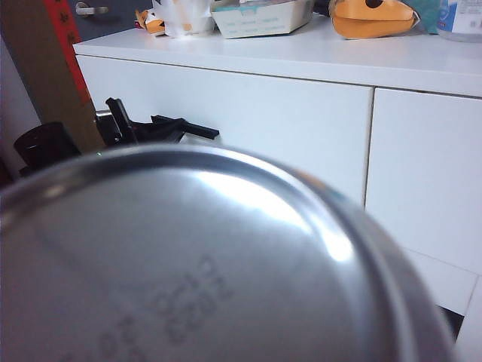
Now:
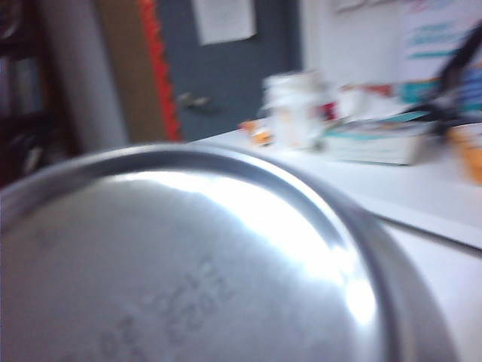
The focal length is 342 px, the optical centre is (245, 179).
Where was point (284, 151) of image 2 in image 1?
[179, 37]
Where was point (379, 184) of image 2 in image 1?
[263, 49]
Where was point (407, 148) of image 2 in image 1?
[289, 15]
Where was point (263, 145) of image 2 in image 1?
[159, 34]
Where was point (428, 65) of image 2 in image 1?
out of view
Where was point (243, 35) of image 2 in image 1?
out of view
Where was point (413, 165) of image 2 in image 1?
[296, 34]
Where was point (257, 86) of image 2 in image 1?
out of view
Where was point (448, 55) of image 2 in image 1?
out of view
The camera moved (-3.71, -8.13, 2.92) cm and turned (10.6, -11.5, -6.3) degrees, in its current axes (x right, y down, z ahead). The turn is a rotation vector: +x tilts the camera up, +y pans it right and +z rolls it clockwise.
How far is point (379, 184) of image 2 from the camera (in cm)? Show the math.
In image 1: (263, 49)
Lens distortion: small
With the camera's turn undone = (263, 49) rotated by (-10.6, 11.5, 6.3) degrees = (342, 121)
Parallax in y = 121 - 184 = -63 px
Pixels from centre = 121 - 179 = -58 px
Depth = (focal length * move down - pixels from centre * move ahead) / parallax = (342 * (-8.13) - (-58) * 2.92) / (-63) = (-2780.46 - (-169.36)) / (-63) = -2611.1 / (-63) = 41.4 cm
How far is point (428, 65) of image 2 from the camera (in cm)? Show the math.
In image 1: out of view, so can't triangulate
Depth by eye: about 75.3 cm
